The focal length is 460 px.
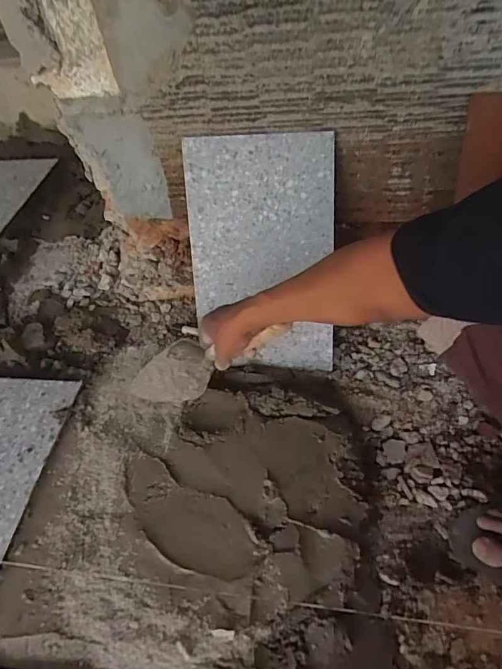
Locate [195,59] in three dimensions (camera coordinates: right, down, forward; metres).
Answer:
(-0.078, -0.386, 0.632)

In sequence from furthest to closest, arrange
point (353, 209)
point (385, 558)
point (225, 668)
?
point (353, 209) > point (385, 558) > point (225, 668)

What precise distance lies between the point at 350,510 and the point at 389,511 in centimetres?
7.7

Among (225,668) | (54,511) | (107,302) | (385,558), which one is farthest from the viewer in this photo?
(107,302)

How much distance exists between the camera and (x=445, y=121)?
0.629 metres

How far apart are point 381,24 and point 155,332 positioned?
2.074 feet

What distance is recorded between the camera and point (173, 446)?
725 mm

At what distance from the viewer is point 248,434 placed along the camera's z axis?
2.344ft

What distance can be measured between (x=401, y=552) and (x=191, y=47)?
0.748 meters

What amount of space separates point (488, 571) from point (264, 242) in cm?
56.4

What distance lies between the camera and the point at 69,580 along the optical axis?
23.96 inches

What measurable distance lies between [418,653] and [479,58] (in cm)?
73.5

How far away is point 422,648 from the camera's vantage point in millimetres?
553

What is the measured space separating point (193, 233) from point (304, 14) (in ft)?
1.139

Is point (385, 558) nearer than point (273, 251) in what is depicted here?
Yes

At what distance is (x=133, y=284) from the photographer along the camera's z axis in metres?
0.974

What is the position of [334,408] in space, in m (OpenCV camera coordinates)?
(0.133, 0.117, 0.729)

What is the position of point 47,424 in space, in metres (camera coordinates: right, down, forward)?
(-0.337, 0.149, 0.770)

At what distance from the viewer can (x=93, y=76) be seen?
689 mm

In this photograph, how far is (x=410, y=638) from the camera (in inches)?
21.92

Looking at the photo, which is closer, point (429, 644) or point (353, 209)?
point (429, 644)

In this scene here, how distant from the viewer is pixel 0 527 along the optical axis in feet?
2.183

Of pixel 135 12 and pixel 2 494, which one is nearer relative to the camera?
pixel 135 12
